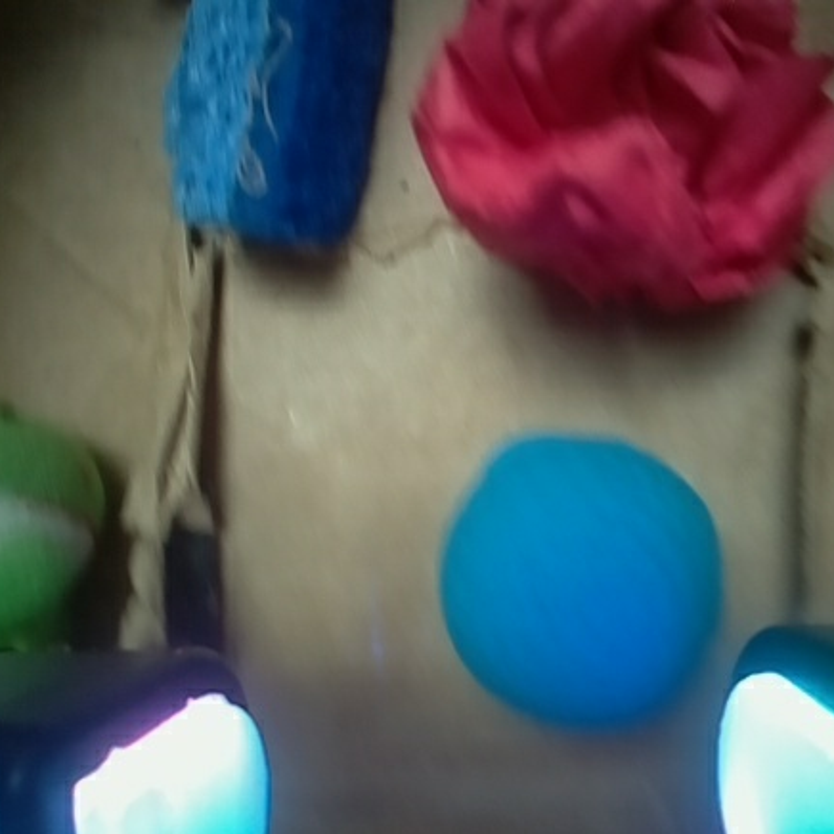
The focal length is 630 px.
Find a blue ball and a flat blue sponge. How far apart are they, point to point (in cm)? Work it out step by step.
Blue ball: at (582, 580), depth ≈ 8.0 cm
Flat blue sponge: at (272, 115), depth ≈ 8.9 cm
Gap across the image ≈ 7.8 cm
Depth gap = 8.9 − 8.0 = 0.9 cm
Distance = √(gap across the image² + depth gap²) = √(7.8² + 0.9²) = 7.9 cm
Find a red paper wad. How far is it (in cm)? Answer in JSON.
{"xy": [637, 132], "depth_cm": 7.0}
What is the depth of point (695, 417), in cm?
10.7
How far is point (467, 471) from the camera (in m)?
0.111
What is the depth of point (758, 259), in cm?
7.8
